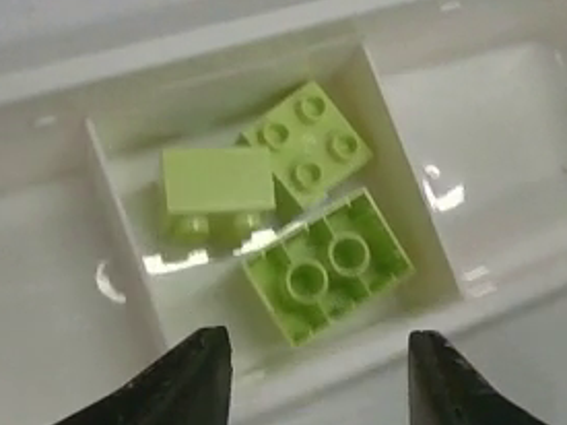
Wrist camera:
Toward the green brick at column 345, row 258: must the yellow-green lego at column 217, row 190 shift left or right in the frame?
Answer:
Right.
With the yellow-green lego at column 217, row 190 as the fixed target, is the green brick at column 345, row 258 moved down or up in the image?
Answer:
Up.
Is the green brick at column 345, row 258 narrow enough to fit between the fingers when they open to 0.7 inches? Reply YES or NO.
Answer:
NO.
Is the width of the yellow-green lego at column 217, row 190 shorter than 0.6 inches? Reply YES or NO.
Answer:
NO.
